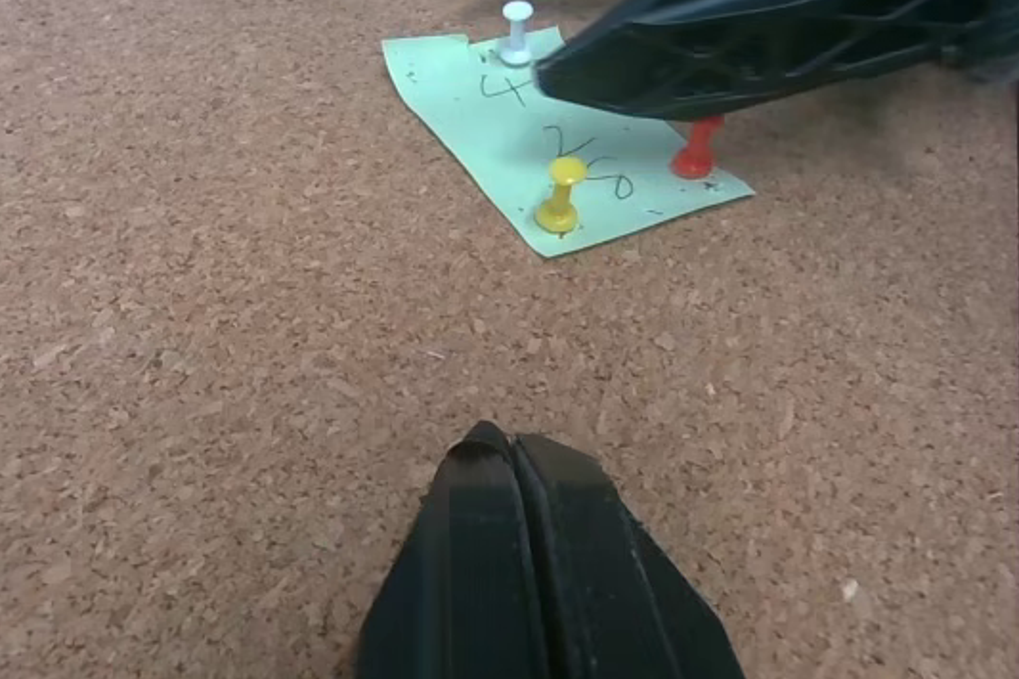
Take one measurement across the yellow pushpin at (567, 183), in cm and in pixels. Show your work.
Real size ≈ 1.4 cm
Edges: (552, 230), (576, 157)
Size in the image = sqrt((576 - 552)^2 + (230 - 157)^2) = 77 px
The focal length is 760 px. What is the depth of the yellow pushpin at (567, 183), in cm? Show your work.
Depth = focal length * real size / size in the image = 760 * 1.4 / 77 = 13.8 cm
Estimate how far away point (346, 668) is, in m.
0.087
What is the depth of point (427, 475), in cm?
10.5
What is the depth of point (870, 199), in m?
0.152
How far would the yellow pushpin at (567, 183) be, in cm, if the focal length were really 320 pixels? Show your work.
Depth = focal length * real size / size in the image = 320 * 1.4 / 77 = 5.8 cm
